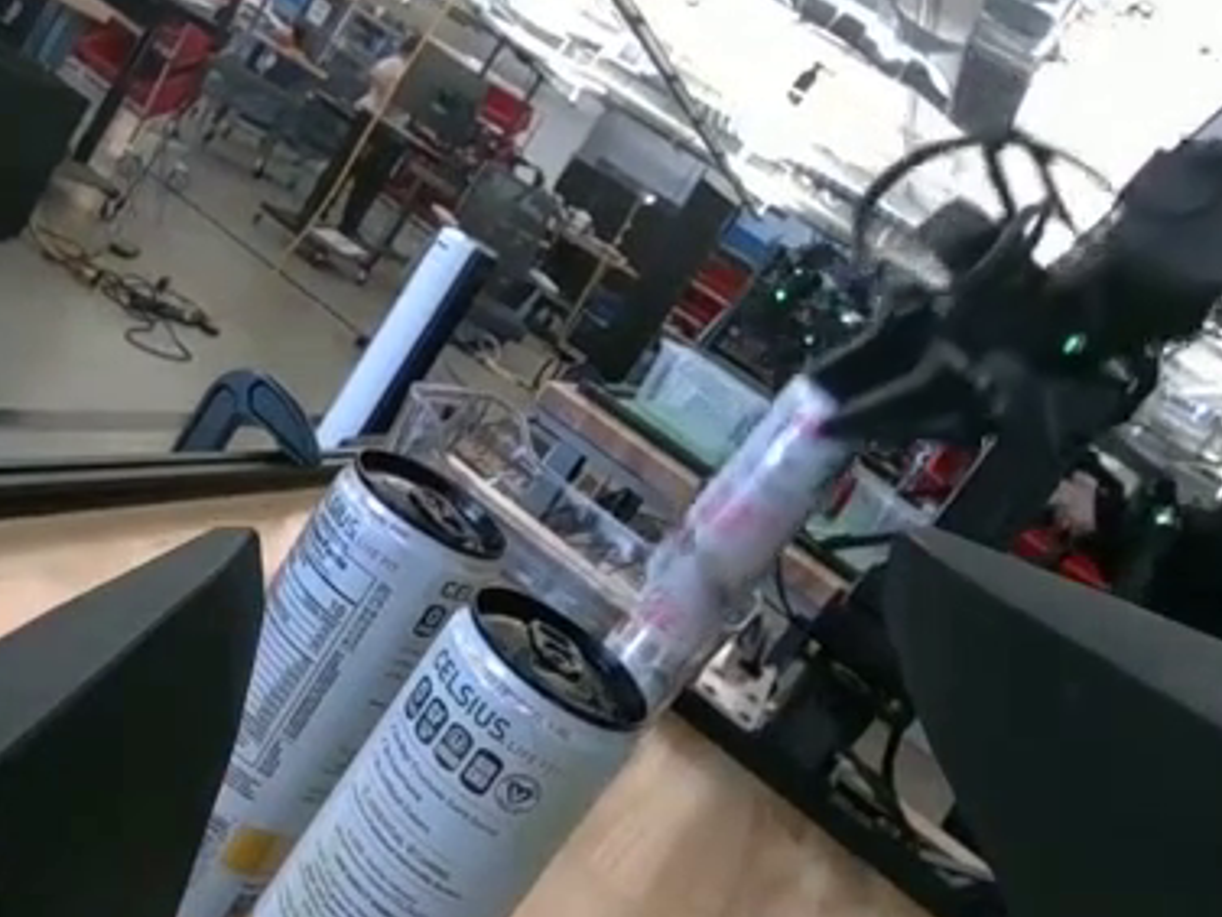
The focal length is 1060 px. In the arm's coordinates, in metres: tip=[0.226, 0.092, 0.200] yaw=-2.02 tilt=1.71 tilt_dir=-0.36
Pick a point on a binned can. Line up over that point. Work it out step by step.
Binned can: at (498, 749)
Spot straight below the gripper: below the picture
Offset right in the picture ~ 0.039 m
Offset up in the picture ~ 0.129 m
Picture right, in the arm's axes = (cos(yaw), sin(yaw)) = (cos(-2.02), sin(-2.02)) = (-0.434, -0.901)
Picture up, in the arm's axes = (-sin(yaw), cos(yaw)) = (0.901, -0.434)
Move = offset right * picture right + offset up * picture up = 0.039 * (-0.434, -0.901) + 0.129 * (0.901, -0.434) = (0.099, -0.091) m
New position = tip + move = (0.226, 0.092) + (0.099, -0.091) = (0.325, 0.001) m
Distance to move = sqrt(0.099**2 + (-0.091)**2) = 0.134 m
Already lined up (within 0.02 m)? 0.134 >= 0.02, so no
